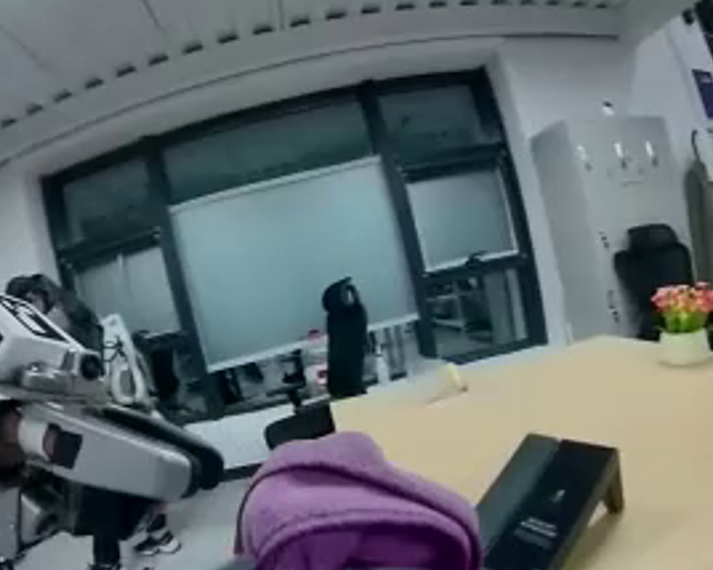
[request] How far does the spot at pixel (403, 46) lie from the point of view of this shot (feet)? Just the number.
[reply] 8.6
[request] For the log: distance between the spot at pixel (424, 238) and the spot at pixel (219, 496) (feet)? Just the number.
[reply] 7.2
[request] Where along the depth axis is the spot at pixel (549, 275), counting from the camera (feet)? Just the number.
[reply] 9.0
[request] Tell me how far into the scene the spot at pixel (107, 73) sits, measured from the camera. [feet] Just the number.
[reply] 7.3
[request] Depth estimate for the spot at pixel (262, 443), please. [feet] Just the number.
[reply] 7.7
[request] The spot at pixel (469, 310) — depth (feet)? Just the number.
[reply] 9.7
